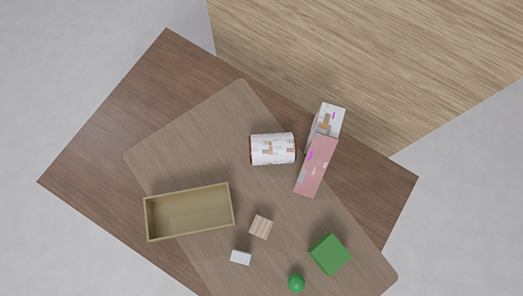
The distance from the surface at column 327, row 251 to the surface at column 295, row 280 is 9.7 cm.
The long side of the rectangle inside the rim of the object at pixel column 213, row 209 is 18.3 cm.
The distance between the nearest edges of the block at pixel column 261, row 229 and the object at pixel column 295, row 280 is 9.4 cm.
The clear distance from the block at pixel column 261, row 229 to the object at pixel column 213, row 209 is 3.2 cm.
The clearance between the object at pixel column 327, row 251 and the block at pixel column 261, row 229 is 9.8 cm.
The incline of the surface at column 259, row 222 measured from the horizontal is 0 deg.
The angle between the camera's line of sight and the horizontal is 74 deg.
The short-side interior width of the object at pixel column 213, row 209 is 8.9 cm.
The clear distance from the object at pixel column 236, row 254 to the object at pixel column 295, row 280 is 9.3 cm.
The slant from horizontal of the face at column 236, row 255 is 0 deg.
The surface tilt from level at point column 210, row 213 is 0 deg.
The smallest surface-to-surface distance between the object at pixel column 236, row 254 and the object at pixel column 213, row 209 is 5.0 cm.
